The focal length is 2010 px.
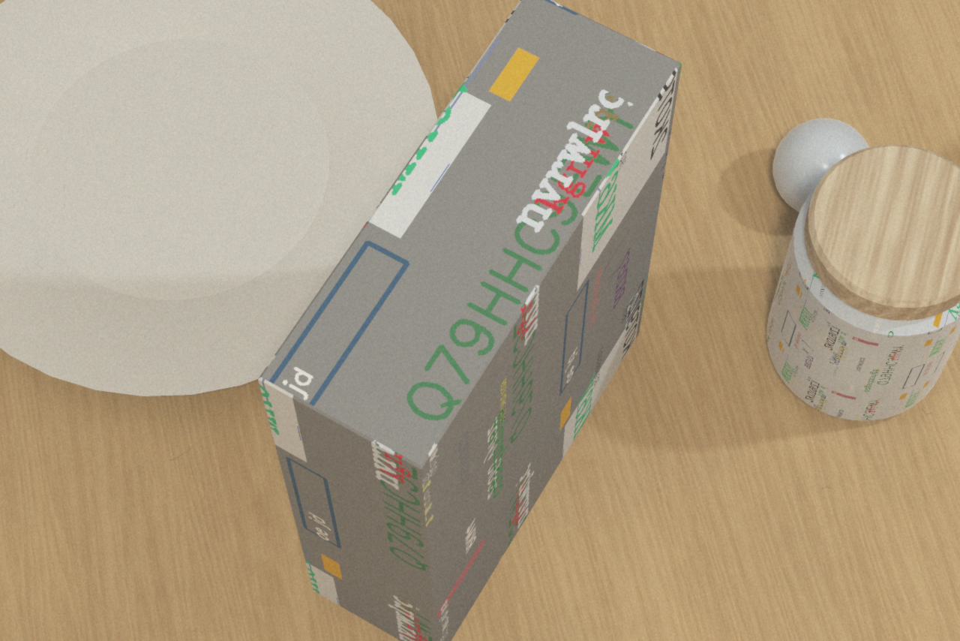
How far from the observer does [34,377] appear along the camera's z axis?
849mm

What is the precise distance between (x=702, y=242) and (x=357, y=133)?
0.159 metres

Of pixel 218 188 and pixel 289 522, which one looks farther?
pixel 218 188

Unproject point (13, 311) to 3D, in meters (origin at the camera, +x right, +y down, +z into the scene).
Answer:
(-0.197, -0.004, 0.848)

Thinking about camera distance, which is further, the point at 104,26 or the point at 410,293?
the point at 104,26

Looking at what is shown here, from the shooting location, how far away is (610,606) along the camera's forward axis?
0.805 metres

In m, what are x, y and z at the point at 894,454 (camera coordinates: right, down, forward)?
(0.172, 0.055, 0.832)

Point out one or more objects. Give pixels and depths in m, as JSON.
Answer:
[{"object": "jar", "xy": [871, 284], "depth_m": 0.743}]

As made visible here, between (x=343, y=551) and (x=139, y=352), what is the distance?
0.526ft

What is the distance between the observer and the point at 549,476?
0.823 meters

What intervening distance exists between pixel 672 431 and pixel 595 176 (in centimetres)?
21.8

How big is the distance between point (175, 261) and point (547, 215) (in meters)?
0.275

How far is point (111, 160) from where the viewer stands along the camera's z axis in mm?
889

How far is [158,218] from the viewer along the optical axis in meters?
0.876

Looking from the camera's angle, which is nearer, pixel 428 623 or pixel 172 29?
pixel 428 623

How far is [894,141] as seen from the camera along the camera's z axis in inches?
35.27

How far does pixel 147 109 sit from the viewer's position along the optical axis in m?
0.900

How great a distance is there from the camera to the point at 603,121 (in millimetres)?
653
